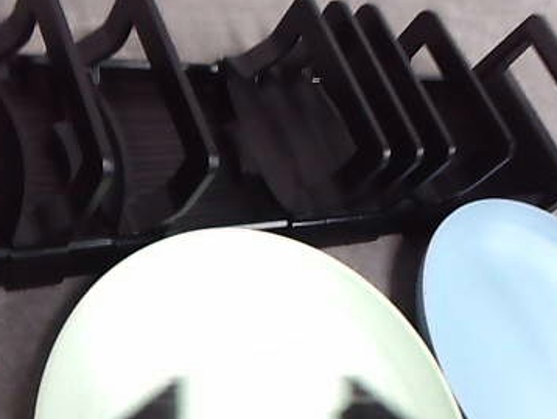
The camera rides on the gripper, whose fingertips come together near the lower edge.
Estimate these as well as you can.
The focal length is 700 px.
What's the approach-axis offset to the pale green plate at column 235, row 397 from the fingertips?
a) 104 millimetres b) 265 millimetres c) 65 millimetres d) 166 millimetres
Answer: d
so is the pale green plate at column 235, row 397 left of the tool tip or what
a) Yes b) No
Answer: a
